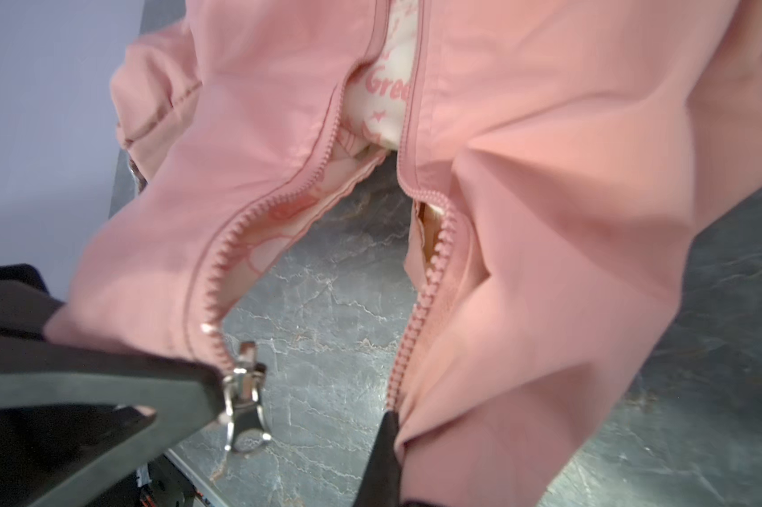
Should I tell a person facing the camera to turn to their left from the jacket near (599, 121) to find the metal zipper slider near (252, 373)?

No

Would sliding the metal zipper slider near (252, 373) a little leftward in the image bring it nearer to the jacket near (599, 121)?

No

